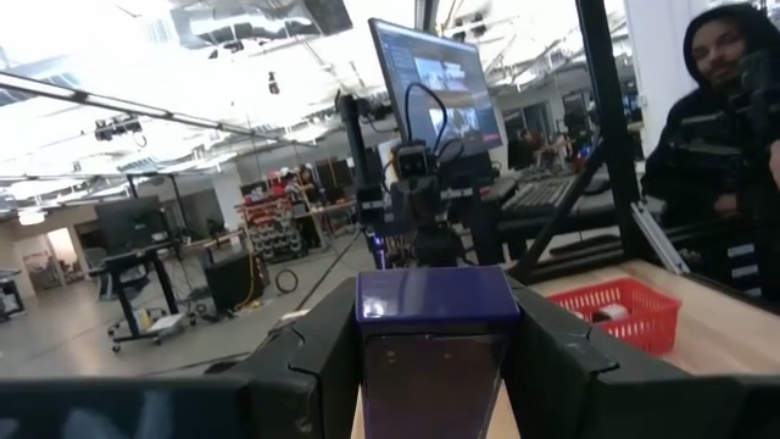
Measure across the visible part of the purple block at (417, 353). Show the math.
Actual span: about 3.0 cm
Edges: (363, 353), (505, 353)
Apparent span = 505 - 363 = 142 px
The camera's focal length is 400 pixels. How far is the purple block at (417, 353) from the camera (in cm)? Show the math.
Distance = focal length * actual span / apparent span = 400 * 3.0 / 142 = 8.5 cm
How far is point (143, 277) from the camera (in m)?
4.212
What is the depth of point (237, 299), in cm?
416.4
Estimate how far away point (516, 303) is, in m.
0.085
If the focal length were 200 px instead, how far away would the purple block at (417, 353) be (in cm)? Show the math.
Distance = focal length * actual span / apparent span = 200 * 3.0 / 142 = 4.2 cm
